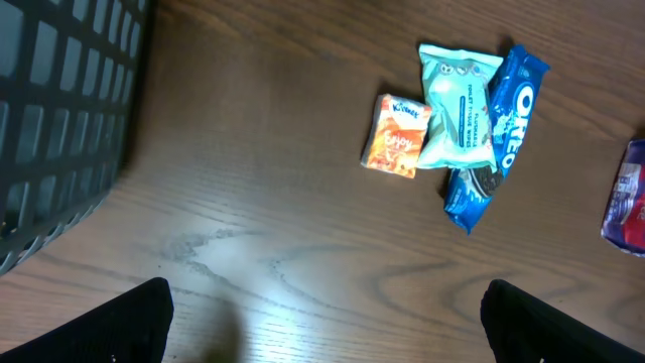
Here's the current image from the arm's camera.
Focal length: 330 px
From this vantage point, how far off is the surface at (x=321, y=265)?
approximately 349 millimeters
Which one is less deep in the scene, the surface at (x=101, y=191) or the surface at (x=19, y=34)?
the surface at (x=19, y=34)
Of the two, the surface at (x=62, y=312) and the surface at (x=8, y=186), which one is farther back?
the surface at (x=62, y=312)
